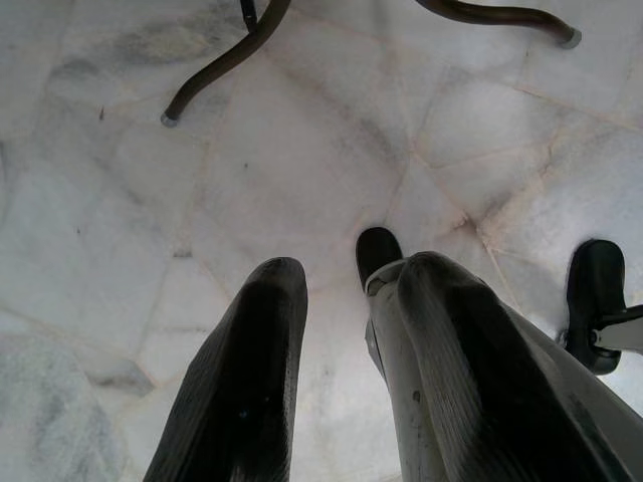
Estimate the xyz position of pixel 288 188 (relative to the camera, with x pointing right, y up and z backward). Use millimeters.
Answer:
(-56, 86, -650)

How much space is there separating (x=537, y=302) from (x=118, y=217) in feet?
2.231

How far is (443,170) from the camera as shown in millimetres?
629

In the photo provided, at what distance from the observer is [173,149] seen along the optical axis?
667 millimetres

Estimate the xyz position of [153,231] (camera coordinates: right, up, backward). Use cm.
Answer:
(-28.2, 1.8, -67.2)

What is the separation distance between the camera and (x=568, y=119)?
61.5 centimetres

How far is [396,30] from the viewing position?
2.086 feet

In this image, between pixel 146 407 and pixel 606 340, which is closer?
pixel 606 340

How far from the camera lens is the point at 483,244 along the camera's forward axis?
24.54 inches

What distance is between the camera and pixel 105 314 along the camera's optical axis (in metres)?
0.682

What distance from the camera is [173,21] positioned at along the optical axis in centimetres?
66.6

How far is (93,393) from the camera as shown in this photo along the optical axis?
687mm

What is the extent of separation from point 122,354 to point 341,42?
623 mm

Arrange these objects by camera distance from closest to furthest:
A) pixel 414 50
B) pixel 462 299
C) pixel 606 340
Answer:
1. pixel 462 299
2. pixel 606 340
3. pixel 414 50

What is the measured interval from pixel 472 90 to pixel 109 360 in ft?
2.409

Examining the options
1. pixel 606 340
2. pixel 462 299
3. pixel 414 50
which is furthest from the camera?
pixel 414 50

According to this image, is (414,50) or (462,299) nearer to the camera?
(462,299)

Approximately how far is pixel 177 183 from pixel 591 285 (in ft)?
2.138

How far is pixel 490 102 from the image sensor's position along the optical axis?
0.626m

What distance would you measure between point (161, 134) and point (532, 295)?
2.101 ft

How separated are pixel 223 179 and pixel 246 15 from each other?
24.9cm

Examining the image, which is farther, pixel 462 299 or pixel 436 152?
pixel 436 152

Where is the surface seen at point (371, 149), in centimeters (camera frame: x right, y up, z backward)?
(7.3, 14.6, -64.0)
